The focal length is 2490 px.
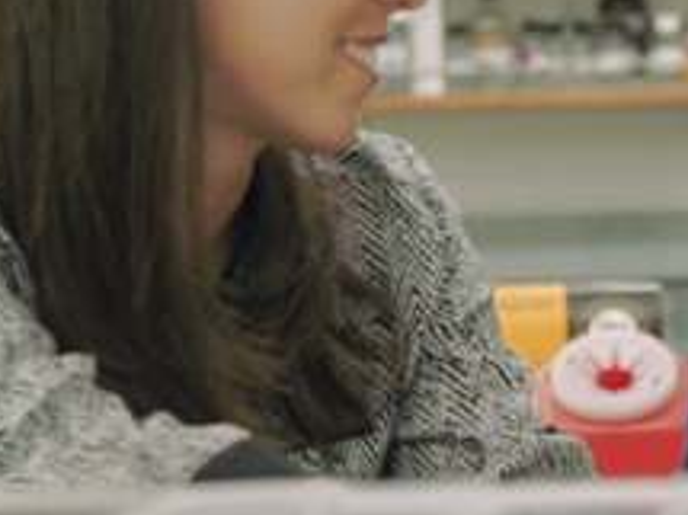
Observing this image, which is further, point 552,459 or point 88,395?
point 552,459

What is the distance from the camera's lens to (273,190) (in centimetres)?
153

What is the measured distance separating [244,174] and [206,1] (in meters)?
0.15

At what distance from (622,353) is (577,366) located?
1.7 inches

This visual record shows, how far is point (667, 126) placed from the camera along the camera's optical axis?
426cm

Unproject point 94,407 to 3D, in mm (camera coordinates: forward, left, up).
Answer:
(1155, 111, -67)

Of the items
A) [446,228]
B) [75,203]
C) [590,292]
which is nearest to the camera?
[75,203]

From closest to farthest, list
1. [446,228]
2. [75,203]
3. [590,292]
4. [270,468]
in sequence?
1. [270,468]
2. [75,203]
3. [446,228]
4. [590,292]

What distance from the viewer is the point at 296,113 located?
4.71 feet

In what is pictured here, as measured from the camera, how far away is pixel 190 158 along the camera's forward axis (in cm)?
141

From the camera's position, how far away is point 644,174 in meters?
4.28

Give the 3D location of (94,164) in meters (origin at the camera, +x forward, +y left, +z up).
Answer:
(1.37, 0.13, 0.05)

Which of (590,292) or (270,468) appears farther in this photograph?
(590,292)

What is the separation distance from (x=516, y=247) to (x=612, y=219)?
17cm

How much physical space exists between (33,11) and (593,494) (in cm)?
77

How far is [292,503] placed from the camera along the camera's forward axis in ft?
2.25

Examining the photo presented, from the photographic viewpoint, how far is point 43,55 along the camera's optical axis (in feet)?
4.53

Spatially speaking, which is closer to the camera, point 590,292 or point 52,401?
point 52,401

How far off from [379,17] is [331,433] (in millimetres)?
244

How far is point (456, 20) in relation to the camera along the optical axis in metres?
4.22

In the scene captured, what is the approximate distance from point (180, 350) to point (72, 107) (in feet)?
0.47

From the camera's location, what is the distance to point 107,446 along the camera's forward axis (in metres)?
1.11

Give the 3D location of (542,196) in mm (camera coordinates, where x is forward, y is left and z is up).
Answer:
(4299, -340, 104)
